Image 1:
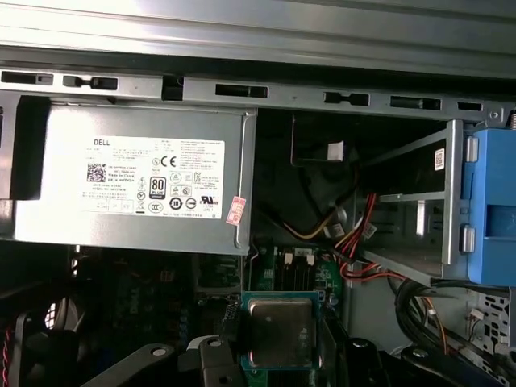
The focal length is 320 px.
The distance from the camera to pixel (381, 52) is 16.2 cm.
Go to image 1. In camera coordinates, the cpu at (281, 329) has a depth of 15.0 cm.
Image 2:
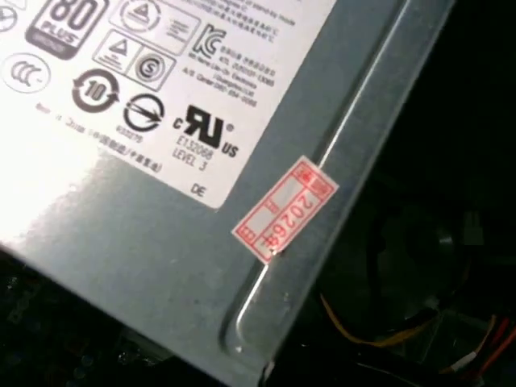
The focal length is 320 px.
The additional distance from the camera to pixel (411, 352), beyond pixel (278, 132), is 13.7 cm.
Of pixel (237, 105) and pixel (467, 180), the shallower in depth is pixel (237, 105).
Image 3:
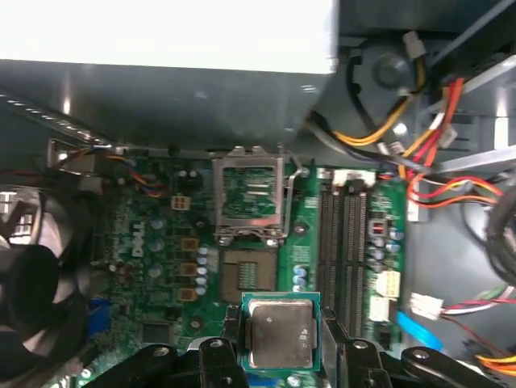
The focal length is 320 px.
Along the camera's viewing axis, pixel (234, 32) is 10.3 cm out.
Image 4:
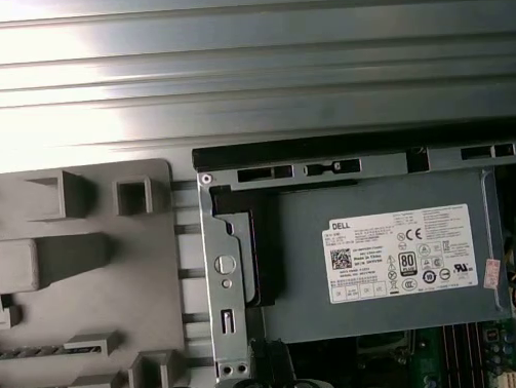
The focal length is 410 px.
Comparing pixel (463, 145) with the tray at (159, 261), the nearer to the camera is pixel (463, 145).
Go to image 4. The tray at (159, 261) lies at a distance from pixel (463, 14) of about 35.8 cm.
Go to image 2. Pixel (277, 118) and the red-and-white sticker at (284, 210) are 1.4 cm apart.
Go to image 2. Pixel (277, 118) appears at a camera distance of 4.6 cm.
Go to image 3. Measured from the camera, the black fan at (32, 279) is 14.1 cm away.
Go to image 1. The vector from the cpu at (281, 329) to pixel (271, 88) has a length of 12.0 cm.
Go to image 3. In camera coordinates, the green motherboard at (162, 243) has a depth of 24.0 cm.
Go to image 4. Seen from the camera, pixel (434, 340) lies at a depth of 35.1 cm.
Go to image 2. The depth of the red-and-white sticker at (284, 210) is 4.4 cm.
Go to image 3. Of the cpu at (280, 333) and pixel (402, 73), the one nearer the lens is the cpu at (280, 333).
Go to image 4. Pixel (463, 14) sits 38.6 cm from the camera.
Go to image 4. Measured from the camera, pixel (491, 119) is 38.1 cm away.
